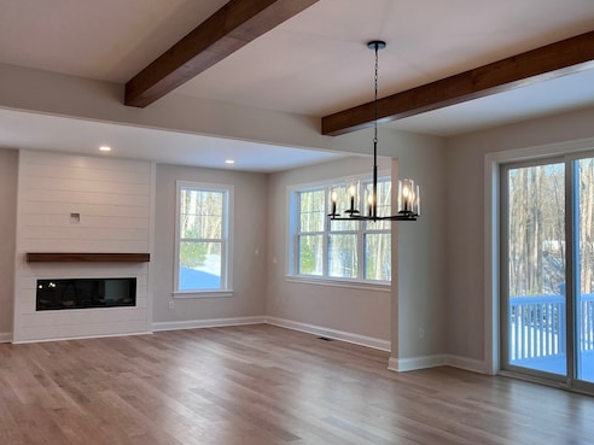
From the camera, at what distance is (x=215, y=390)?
5.06 metres

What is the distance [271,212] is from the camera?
9.59 m

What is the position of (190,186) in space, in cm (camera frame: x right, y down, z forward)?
(-169, -57, 892)

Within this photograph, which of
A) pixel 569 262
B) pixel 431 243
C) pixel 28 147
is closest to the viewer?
pixel 569 262

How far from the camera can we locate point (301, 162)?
830cm

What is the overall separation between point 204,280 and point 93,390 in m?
4.09

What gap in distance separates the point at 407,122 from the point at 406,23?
243 centimetres

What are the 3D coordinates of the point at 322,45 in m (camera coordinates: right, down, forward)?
(0.17, -1.16, 3.65)

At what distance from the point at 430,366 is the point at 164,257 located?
4.48 metres

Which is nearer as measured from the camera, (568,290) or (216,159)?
(568,290)

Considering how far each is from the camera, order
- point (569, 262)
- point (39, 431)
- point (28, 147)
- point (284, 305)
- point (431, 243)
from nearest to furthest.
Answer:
point (39, 431) < point (569, 262) < point (431, 243) < point (28, 147) < point (284, 305)

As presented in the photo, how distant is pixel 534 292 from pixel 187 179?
17.9ft

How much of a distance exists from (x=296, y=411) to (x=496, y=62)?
3.03 metres

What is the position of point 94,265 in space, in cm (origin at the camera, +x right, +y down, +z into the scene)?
(-287, 62, 804)

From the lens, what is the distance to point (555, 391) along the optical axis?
5.05 metres

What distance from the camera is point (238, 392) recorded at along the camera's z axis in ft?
16.3

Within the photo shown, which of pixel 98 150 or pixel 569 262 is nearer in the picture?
pixel 569 262

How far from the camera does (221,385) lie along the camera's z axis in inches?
206

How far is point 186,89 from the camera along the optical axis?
4737mm

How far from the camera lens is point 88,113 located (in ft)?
14.6

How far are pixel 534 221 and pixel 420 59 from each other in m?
2.48

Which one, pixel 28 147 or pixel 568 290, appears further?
pixel 28 147

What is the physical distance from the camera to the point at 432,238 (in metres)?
6.20
